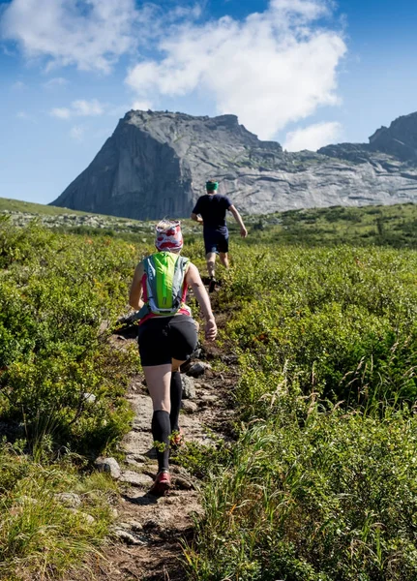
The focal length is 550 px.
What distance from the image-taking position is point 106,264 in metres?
11.3

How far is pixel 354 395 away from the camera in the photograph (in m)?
5.91

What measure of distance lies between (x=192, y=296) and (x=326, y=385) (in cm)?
510

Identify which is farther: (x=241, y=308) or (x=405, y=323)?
(x=241, y=308)

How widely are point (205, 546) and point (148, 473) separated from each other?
1.54 meters

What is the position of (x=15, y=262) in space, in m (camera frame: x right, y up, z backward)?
(-3.89, 0.56, -11.10)

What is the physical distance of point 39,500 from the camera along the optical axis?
11.6 feet

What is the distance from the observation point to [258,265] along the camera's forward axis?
41.0ft

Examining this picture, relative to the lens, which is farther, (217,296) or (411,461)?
(217,296)

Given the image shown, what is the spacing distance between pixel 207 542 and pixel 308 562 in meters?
0.66

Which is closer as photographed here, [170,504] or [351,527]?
[351,527]

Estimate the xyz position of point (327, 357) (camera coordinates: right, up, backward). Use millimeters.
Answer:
(1341, -758, -6191)

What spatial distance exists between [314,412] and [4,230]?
968 centimetres

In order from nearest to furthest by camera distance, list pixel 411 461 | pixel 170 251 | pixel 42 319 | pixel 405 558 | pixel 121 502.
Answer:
pixel 405 558
pixel 411 461
pixel 121 502
pixel 170 251
pixel 42 319

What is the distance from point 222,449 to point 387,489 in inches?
63.0

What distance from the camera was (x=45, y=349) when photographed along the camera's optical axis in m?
5.87

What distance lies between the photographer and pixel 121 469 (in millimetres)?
4797

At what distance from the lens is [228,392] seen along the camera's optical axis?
662 cm

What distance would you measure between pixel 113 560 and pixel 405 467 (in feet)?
6.30

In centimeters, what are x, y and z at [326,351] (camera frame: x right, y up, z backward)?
(134, -70, -623)

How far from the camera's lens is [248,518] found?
3.49 metres

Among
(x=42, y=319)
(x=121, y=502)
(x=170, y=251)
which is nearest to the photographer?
(x=121, y=502)

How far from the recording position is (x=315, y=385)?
5.80 metres
